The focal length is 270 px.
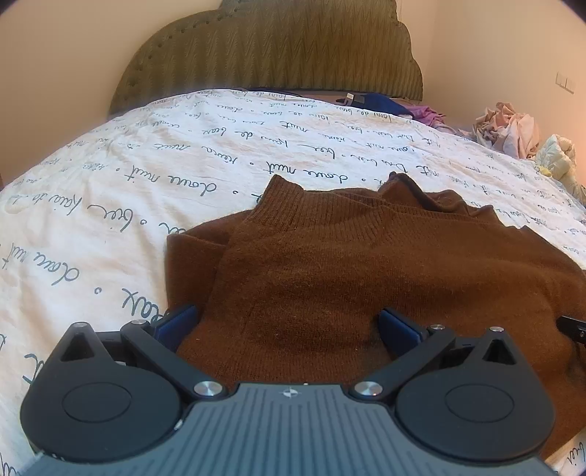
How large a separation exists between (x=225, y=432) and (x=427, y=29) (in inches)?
96.48

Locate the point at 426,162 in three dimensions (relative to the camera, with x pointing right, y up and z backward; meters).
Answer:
(0.213, 0.129, -0.369)

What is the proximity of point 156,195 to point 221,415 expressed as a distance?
202 mm

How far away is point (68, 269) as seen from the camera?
0.131 metres

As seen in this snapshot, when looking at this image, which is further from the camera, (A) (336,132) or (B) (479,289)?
(A) (336,132)

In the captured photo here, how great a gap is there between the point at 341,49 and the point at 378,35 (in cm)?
34.0

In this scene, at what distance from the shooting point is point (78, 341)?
0.233 feet

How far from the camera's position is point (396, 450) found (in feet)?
0.130

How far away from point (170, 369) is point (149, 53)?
92.1cm

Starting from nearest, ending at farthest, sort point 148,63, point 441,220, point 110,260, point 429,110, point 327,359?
point 327,359 < point 110,260 < point 441,220 < point 148,63 < point 429,110

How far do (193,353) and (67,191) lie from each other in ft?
0.665

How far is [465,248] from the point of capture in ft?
0.668

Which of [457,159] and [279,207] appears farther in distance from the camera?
[457,159]

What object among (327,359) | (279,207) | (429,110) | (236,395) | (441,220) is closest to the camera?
(236,395)

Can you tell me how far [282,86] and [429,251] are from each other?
105.2 cm

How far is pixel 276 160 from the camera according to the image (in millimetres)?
296

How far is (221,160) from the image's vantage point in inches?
10.61

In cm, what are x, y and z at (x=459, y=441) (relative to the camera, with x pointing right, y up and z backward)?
(3.5, -4.1, -3.7)

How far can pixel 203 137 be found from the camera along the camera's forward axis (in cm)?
31.0

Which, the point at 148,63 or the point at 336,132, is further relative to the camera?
the point at 148,63

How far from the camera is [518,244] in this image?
219 mm

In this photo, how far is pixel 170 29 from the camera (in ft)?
1.961

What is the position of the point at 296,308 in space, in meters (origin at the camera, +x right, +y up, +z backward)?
(0.004, -0.031, -0.133)
